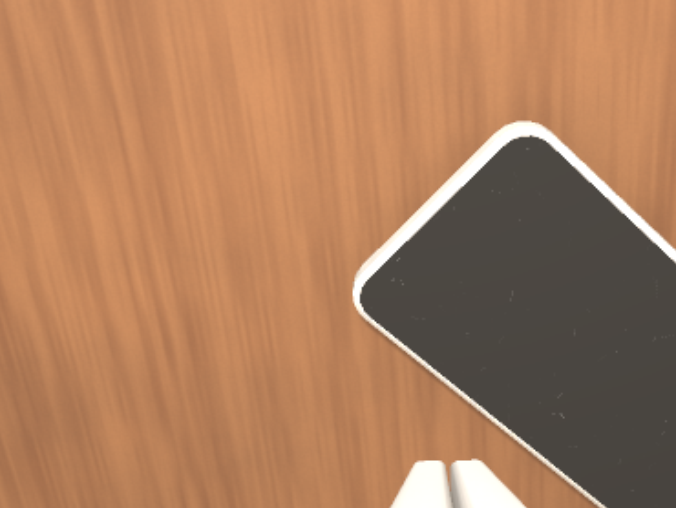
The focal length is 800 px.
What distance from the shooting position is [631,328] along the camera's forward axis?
22.2 cm

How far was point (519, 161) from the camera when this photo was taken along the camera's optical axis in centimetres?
20.3

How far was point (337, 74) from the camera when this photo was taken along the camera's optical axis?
0.204m

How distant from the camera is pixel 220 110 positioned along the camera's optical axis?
0.210 metres

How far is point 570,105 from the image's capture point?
0.205 meters

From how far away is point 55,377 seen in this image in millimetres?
247

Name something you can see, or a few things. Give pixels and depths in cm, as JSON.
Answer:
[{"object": "phone", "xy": [596, 346], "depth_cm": 22.5}]

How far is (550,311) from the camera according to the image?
22.1cm

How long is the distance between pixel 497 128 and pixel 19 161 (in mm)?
130

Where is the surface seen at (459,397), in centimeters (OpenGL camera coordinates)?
(3.7, -4.4, -24.4)

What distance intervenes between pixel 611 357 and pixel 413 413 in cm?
6.1

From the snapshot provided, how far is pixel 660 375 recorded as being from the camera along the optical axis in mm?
228

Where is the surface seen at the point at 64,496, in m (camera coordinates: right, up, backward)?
(-0.089, -0.079, -0.267)
